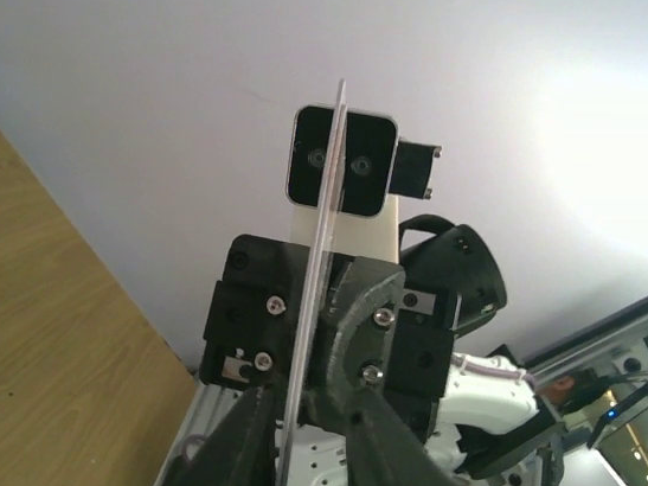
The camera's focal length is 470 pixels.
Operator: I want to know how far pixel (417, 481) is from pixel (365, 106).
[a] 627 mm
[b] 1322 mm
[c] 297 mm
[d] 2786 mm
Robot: a
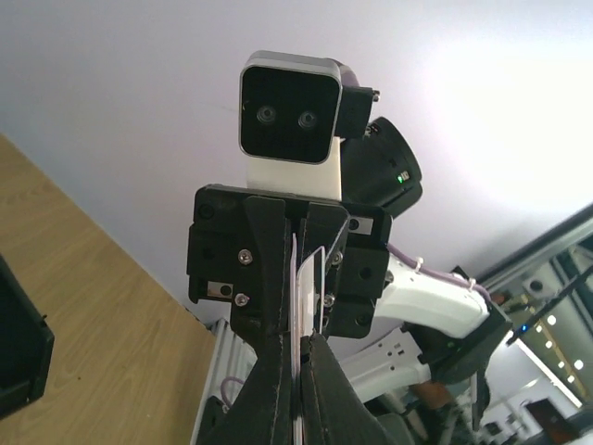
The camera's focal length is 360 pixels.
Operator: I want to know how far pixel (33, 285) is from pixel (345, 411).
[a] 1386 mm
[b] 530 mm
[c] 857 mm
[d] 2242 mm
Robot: b
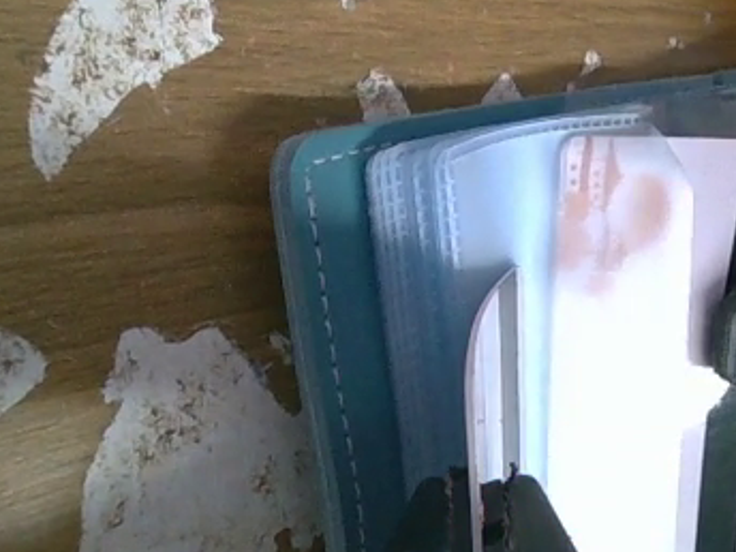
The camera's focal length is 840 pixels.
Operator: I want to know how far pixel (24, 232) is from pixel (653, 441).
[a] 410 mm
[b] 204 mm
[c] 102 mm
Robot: c
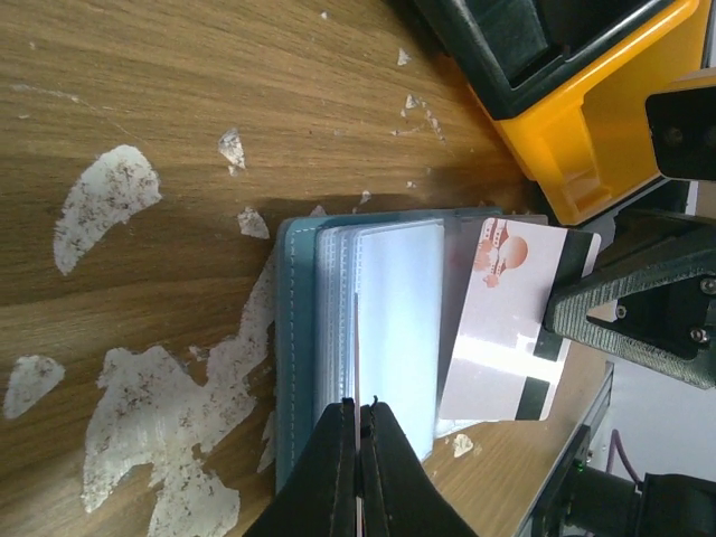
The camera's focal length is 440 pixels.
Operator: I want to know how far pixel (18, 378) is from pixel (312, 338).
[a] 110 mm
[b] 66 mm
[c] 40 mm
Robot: b
